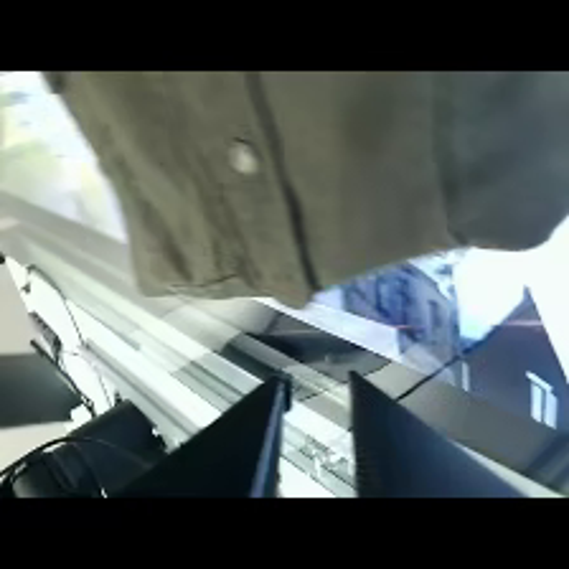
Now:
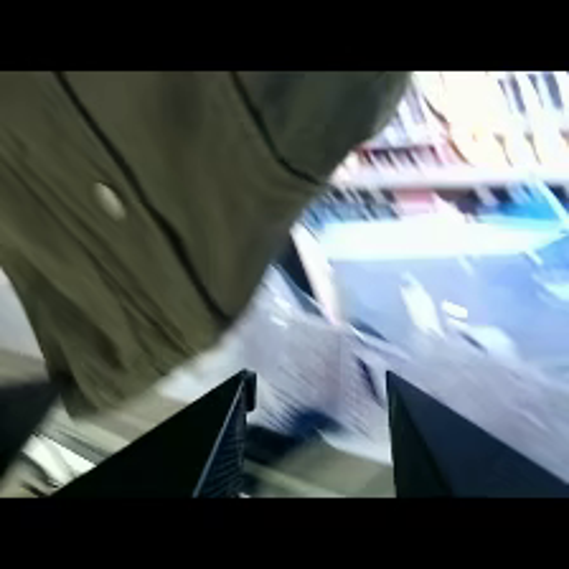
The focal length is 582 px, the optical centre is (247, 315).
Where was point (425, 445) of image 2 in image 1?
on the gripper
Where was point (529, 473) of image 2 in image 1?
on the gripper
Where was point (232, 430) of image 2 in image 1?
on the gripper
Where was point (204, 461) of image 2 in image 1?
on the gripper
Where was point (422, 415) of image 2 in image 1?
on the gripper
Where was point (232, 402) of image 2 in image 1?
on the gripper
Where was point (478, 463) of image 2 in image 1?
on the gripper
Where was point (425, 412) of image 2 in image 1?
on the gripper
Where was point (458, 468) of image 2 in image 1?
on the gripper
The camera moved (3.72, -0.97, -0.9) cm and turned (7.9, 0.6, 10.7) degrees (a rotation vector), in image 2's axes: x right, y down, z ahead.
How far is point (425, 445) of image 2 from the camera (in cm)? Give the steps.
Match in image 1: it moves with the camera, so can't triangulate
Depth ≈ 12.5 cm
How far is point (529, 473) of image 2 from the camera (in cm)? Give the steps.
Match in image 1: it moves with the camera, so can't triangulate
Depth ≈ 10.7 cm
